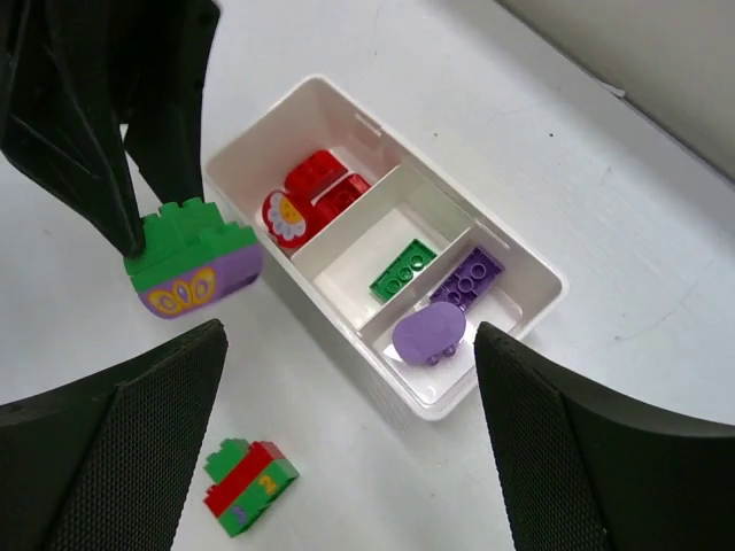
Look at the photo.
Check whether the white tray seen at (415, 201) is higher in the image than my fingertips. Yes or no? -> Yes.
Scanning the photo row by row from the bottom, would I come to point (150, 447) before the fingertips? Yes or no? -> Yes.
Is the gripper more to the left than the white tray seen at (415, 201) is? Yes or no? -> Yes.
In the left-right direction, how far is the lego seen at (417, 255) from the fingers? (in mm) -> Right by 50 mm.
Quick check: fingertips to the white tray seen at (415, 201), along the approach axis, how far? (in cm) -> 24.8 cm.
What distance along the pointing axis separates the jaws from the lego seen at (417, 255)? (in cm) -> 20.0 cm.
